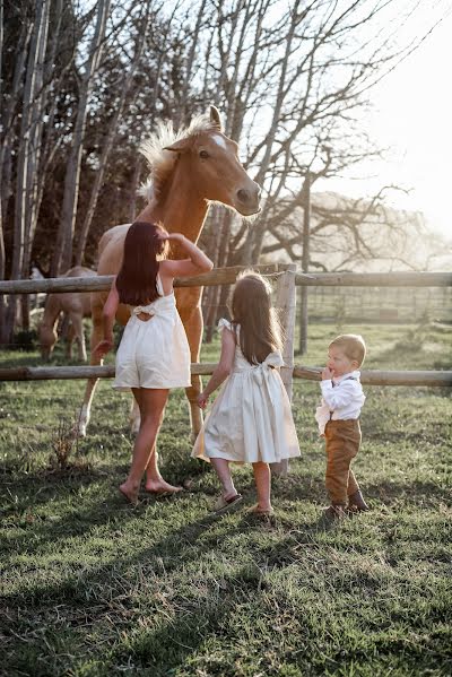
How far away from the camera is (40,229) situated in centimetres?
2196

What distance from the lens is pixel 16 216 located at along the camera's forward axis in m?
13.8

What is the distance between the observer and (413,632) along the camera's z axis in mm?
2694

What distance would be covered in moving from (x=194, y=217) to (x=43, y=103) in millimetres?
7271

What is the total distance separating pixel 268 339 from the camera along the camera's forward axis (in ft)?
14.0

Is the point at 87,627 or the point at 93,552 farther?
the point at 93,552

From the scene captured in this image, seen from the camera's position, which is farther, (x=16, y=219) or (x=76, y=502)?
(x=16, y=219)

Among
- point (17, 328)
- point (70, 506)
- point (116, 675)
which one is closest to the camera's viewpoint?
point (116, 675)

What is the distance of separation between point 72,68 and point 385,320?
65.5 feet

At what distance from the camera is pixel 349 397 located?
4.20m

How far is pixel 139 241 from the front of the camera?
14.1 ft

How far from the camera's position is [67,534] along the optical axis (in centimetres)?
399

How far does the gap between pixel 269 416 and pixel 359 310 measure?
101ft

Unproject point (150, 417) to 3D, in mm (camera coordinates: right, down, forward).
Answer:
(-485, 511, 4461)

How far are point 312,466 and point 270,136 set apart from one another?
6418 mm

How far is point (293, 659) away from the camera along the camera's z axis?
8.30ft

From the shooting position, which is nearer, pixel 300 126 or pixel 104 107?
pixel 300 126

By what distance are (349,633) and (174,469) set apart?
9.21 feet

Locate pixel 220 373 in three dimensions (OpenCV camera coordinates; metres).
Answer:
(-0.03, 0.21, 4.23)

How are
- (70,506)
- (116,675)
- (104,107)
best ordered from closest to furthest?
(116,675)
(70,506)
(104,107)

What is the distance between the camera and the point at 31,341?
601 inches

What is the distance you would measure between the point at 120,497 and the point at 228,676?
7.73 ft

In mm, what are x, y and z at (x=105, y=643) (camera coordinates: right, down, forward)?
(-461, 1169, 2648)
